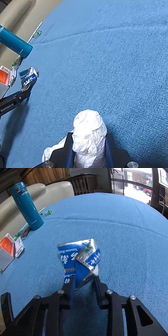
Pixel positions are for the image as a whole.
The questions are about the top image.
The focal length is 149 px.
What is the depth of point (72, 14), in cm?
44.0
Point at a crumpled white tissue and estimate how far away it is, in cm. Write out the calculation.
Location: (89, 135)
Opposite edges: (73, 141), (104, 144)
Span in the image = sqrt((104 - 73)^2 + (144 - 141)^2) = 31 px
Physical span: about 2.3 cm
Distance from the camera = focal length * physical span / span in the image = 149 * 2.3 / 31 = 11.1 cm
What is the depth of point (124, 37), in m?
0.210
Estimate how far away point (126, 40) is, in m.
0.204
